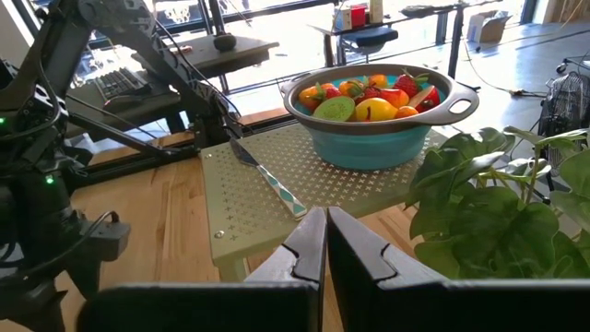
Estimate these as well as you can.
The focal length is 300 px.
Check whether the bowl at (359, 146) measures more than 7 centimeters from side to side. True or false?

True

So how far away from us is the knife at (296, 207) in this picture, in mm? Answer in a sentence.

The knife at (296, 207) lies at roughly 304 millimeters from the camera.

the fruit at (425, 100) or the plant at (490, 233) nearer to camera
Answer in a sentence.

Between the plant at (490, 233) and the fruit at (425, 100), the nearer to the camera turns out to be the plant.

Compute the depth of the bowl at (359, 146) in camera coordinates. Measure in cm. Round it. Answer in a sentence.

In this image, the depth of the bowl at (359, 146) is roughly 31 centimeters.

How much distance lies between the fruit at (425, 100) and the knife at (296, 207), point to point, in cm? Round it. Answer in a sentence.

The Euclidean distance from the fruit at (425, 100) to the knife at (296, 207) measures 18 centimeters.

